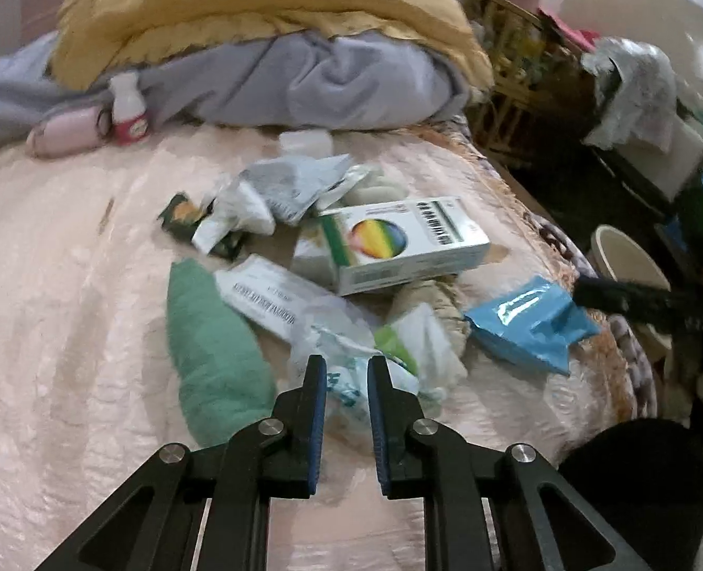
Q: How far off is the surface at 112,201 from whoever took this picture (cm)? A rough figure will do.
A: 27cm
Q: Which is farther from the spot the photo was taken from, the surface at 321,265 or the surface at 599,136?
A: the surface at 599,136
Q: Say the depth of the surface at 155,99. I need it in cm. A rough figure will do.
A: 32cm
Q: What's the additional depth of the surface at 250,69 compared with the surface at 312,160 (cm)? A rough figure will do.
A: 8cm
